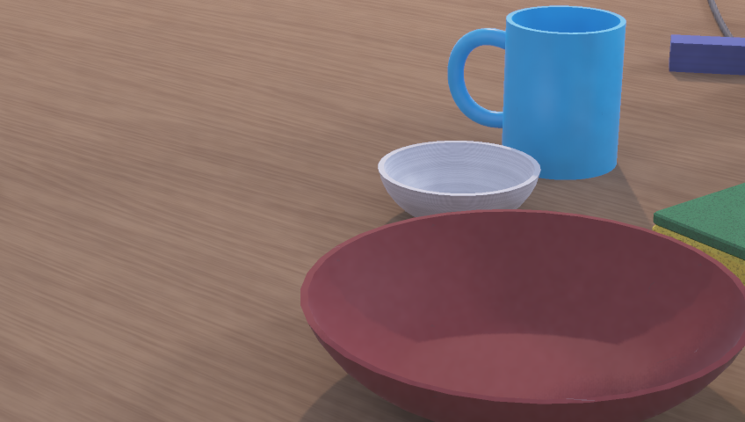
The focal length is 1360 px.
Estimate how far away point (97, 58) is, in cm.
101.5
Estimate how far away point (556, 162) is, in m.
0.767
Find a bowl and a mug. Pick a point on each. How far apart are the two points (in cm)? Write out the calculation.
Bowl: pixel (525, 316), depth ≈ 59.7 cm
Mug: pixel (553, 87), depth ≈ 75.2 cm
Difference across the image ≈ 11.9 cm
Depth difference = 75.2 - 59.7 = 15.5 cm
Total distance = √(difference across the image² + depth difference²) = √(11.9² + 15.5²) = 19.5 cm
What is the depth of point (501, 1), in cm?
118.5
